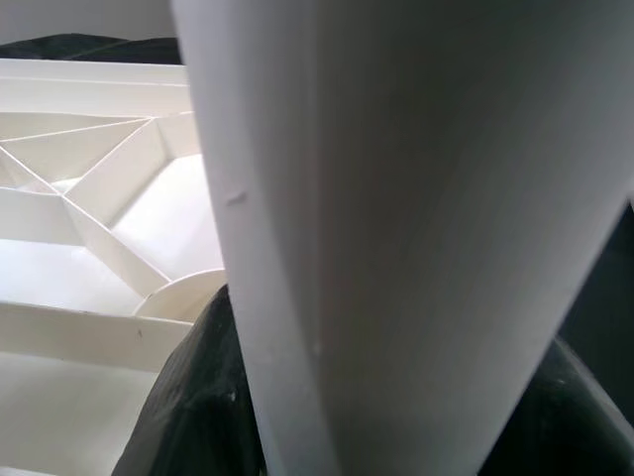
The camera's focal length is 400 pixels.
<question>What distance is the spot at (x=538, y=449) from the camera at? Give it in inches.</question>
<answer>2.3in</answer>
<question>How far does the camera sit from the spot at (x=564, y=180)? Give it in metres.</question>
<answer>0.050m</answer>
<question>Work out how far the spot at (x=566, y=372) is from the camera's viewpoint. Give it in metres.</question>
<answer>0.060m</answer>
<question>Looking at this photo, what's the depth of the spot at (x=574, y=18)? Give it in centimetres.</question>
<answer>4.2cm</answer>
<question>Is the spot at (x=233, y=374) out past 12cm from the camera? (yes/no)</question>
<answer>no</answer>
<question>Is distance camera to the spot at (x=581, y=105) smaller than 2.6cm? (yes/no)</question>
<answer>no</answer>
